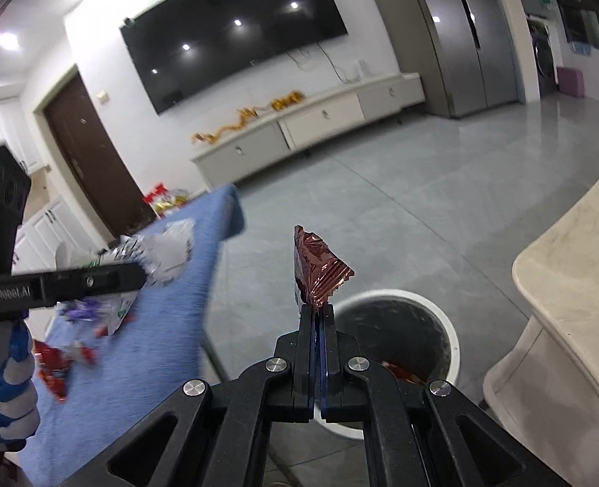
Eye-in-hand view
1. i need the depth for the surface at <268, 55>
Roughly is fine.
61 in
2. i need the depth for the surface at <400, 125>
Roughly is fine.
70 in
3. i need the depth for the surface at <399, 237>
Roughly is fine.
35 in
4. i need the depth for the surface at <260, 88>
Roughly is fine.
67 in
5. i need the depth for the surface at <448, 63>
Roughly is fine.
50 in
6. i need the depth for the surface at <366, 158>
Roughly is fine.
60 in
